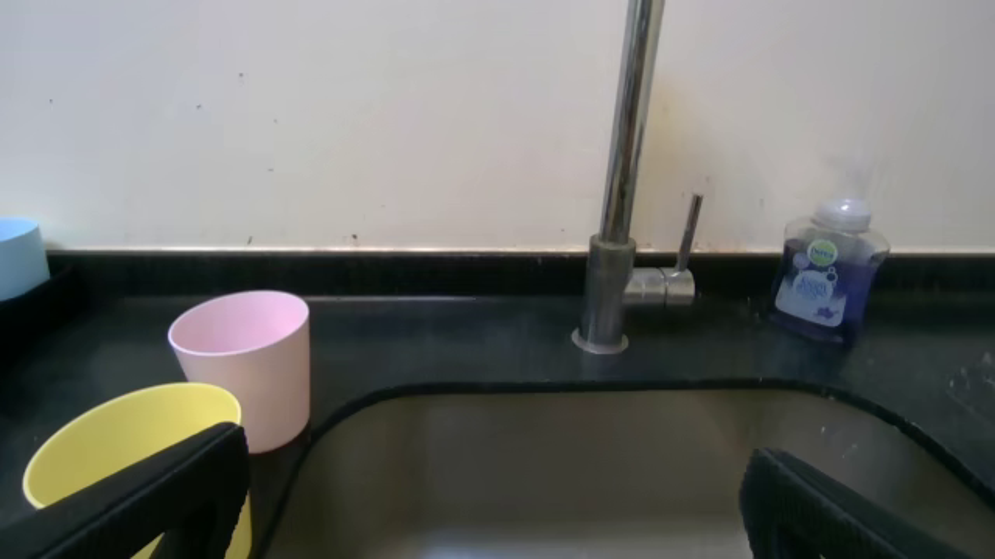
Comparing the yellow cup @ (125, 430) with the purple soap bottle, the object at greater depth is the purple soap bottle.
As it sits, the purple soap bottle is eleven centimetres tall.
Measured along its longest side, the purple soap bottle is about twelve centimetres.
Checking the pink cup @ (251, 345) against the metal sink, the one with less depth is the pink cup.
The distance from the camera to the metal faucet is forty centimetres.
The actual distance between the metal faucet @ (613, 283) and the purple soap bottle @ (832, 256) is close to twenty centimetres.
